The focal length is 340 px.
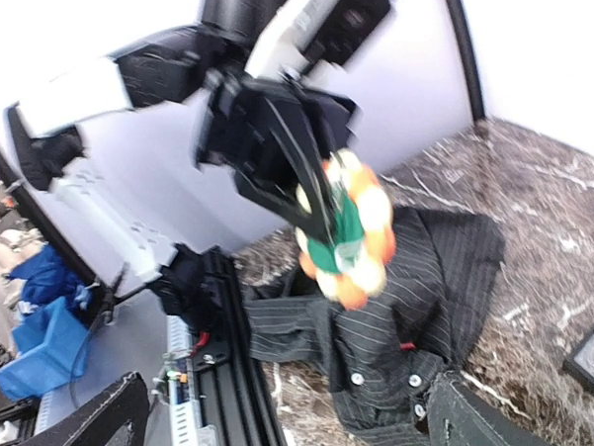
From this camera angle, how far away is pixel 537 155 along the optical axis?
54.3 cm

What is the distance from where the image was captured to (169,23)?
0.49m

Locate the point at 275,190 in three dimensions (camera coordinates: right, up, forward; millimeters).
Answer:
(-13, 19, 198)

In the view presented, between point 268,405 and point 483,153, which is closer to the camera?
point 268,405

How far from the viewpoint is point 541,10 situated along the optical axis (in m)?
0.43

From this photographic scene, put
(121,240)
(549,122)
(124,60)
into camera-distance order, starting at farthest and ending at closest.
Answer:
(549,122) → (121,240) → (124,60)

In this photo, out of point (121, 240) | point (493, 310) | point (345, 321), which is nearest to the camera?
point (345, 321)

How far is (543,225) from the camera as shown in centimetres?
42.4

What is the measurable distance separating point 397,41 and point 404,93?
11.7 centimetres

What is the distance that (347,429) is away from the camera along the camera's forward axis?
308 mm

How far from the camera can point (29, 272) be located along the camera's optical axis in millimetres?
621

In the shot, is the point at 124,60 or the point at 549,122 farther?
the point at 549,122

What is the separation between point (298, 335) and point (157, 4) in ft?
1.89

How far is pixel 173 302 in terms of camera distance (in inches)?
18.01

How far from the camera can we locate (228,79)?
0.18 meters

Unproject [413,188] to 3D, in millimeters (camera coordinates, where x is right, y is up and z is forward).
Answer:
(225, 67, 625)

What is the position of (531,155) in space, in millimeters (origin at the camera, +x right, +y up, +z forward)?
(464, 133, 553)

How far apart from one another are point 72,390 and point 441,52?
3.584 ft

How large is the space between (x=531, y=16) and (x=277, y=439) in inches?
32.30

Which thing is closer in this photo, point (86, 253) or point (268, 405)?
point (268, 405)

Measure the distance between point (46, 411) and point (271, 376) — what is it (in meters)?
0.52

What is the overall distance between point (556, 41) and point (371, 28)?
1.913ft

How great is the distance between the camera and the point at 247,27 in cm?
22.5
